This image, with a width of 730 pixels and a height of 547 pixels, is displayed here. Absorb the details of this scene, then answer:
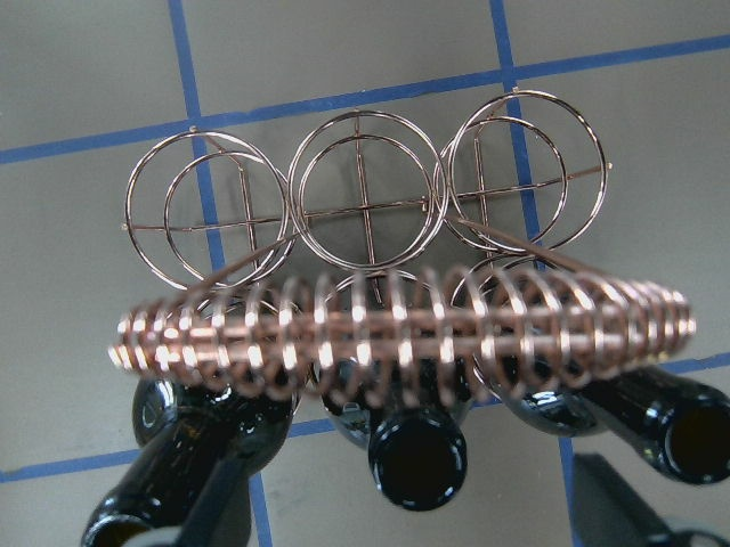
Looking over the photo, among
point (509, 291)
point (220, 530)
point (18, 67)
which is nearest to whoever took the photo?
point (509, 291)

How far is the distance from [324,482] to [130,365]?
13.88 inches

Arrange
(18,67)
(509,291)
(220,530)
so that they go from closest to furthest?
(509,291) < (220,530) < (18,67)

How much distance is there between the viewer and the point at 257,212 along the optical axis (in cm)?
39.6

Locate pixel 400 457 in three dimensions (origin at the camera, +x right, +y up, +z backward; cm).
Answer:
(0.9, -5.0, -14.4)

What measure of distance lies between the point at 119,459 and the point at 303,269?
0.20 meters

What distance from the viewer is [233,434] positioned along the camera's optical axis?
0.673 feet

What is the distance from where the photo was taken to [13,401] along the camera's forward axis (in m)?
0.40

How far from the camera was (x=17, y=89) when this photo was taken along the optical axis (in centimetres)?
39.3

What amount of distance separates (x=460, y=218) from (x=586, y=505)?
27.8 centimetres

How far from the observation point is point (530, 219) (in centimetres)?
39.9

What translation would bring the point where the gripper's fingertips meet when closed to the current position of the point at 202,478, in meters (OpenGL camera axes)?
(-0.065, -0.009, -0.011)

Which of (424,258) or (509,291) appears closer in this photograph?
(509,291)

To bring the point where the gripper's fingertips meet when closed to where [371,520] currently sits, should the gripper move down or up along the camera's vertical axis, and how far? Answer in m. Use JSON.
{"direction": "down", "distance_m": 0.131}

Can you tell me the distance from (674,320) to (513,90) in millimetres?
349

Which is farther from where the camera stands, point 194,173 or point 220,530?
point 194,173

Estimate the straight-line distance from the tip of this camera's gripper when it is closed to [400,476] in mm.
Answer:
16

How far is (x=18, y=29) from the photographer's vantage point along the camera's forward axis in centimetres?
39.1

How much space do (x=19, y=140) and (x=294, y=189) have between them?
0.21m

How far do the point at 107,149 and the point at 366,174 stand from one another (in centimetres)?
19.4

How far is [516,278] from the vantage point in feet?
0.26

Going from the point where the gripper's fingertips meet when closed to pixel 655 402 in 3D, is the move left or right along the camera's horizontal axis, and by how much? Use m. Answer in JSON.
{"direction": "right", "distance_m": 0.072}

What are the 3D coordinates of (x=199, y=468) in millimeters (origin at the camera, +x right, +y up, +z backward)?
(-55, -64, -173)

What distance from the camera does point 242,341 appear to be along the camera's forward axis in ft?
0.25

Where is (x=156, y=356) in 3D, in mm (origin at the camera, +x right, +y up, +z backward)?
(-32, -13, -81)

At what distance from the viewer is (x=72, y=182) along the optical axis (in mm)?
395

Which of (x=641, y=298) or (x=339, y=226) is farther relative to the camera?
(x=339, y=226)
